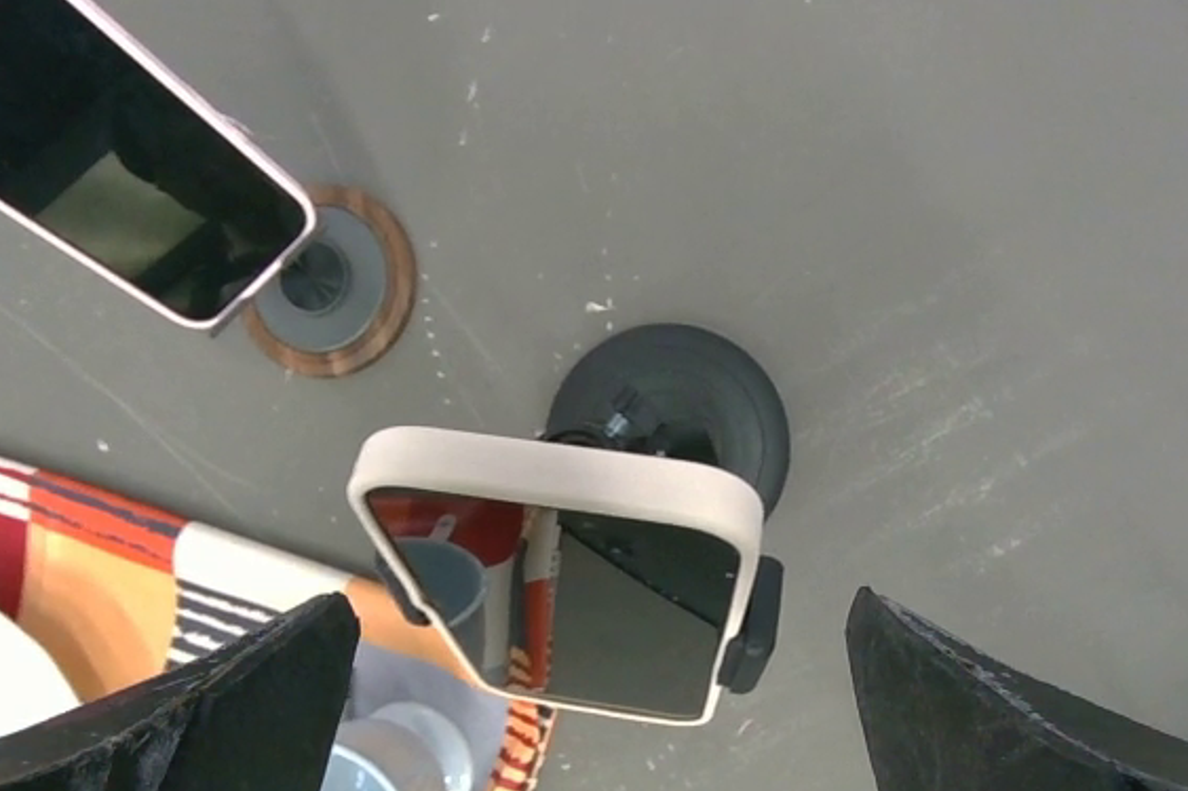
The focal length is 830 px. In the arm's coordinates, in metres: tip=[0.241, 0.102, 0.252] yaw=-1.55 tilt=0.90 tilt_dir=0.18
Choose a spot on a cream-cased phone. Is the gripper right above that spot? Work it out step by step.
Cream-cased phone: at (581, 579)
Going straight down, the gripper lands at: (634, 594)
Gap right in the picture ≈ -0.012 m
Gap up in the picture ≈ 0.003 m
Picture right, in the arm's axes = (cos(yaw), sin(yaw)) = (cos(-1.55), sin(-1.55)) = (0.021, -1.000)
Picture up, in the arm's axes = (-sin(yaw), cos(yaw)) = (1.000, 0.021)
Move = gap right × picture right + gap up × picture up = -0.012 × (0.021, -1.000) + 0.003 × (1.000, 0.021) = (0.003, 0.012) m
Goal = tip + move = (0.241, 0.102) + (0.003, 0.012) = (0.244, 0.114) m
Length of the move = √(0.003² + 0.012²) = 0.012 m
Lined up (within 0.02 m)? 0.012 < 0.02, so yes
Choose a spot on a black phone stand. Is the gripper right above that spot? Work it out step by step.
Black phone stand: at (697, 408)
Going straight down, the gripper lands at: (634, 594)
Gap right in the picture ≈ -0.005 m (measured parallel to the ground, though from here the point appears right of the landing spot)
Gap up in the picture ≈ 0.065 m
Picture right, in the arm's axes = (cos(yaw), sin(yaw)) = (cos(-1.55), sin(-1.55)) = (0.021, -1.000)
Picture up, in the arm's axes = (-sin(yaw), cos(yaw)) = (1.000, 0.021)
Move = gap right × picture right + gap up × picture up = -0.005 × (0.021, -1.000) + 0.065 × (1.000, 0.021) = (0.065, 0.006) m
Goal = tip + move = (0.241, 0.102) + (0.065, 0.006) = (0.306, 0.108) m
Length of the move = √(0.065² + 0.006²) = 0.065 m
Lined up (within 0.02 m)? 0.065 ≥ 0.02, so no
